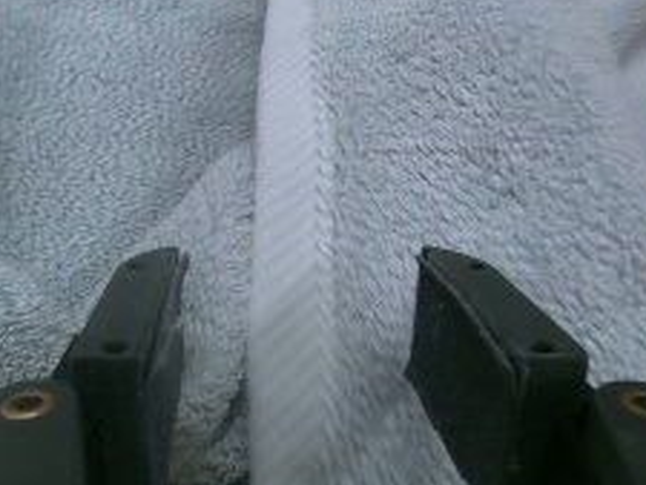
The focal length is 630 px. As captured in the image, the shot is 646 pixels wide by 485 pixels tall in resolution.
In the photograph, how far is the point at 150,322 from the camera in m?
0.076

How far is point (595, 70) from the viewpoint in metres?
0.180

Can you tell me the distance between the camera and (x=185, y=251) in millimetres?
132

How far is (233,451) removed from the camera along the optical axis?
4.17 inches

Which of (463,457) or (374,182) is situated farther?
(374,182)

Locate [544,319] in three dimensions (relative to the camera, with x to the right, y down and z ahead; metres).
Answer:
(0.027, 0.010, 0.081)

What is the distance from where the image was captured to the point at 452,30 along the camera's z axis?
0.170m

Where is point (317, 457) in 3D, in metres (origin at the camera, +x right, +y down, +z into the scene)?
(-0.001, 0.034, 0.097)

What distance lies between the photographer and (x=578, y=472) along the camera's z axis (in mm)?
71

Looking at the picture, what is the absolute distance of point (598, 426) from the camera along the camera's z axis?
0.067m

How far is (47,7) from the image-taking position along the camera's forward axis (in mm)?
182

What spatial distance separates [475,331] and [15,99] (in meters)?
0.134

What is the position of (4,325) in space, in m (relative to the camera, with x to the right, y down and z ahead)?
(-0.054, 0.014, 0.099)

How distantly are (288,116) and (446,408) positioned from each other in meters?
0.076

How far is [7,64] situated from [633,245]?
15.8cm

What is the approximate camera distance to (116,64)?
0.180 meters

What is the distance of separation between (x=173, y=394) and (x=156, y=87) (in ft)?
0.386

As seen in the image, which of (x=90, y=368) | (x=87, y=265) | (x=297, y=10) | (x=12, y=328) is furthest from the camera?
(x=297, y=10)

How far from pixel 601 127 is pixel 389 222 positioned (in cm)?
6.6

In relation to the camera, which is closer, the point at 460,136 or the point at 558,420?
the point at 558,420

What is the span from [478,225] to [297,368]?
0.187 feet

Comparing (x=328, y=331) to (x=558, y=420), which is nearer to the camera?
(x=558, y=420)

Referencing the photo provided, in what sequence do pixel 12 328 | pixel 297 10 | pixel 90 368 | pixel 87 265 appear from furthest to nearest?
pixel 297 10 > pixel 87 265 > pixel 12 328 > pixel 90 368
